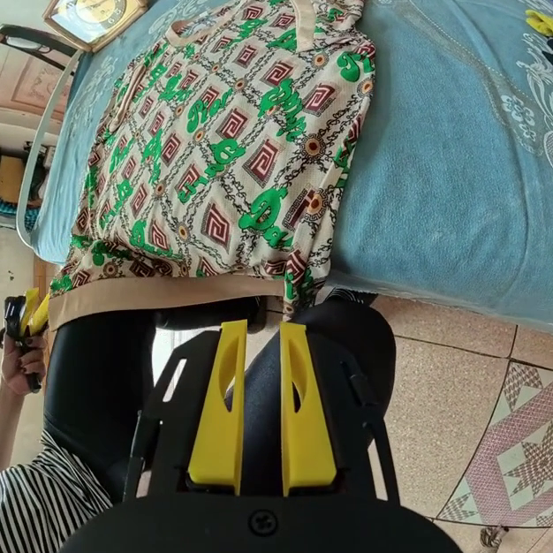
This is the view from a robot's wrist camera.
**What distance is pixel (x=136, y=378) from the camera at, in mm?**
325 millimetres

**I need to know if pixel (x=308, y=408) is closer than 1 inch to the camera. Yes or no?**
No

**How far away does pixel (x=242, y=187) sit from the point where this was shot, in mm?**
235 millimetres

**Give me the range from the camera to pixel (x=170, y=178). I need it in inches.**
11.8 inches

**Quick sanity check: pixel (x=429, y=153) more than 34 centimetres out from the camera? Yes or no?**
No

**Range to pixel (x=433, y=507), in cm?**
46.4 centimetres

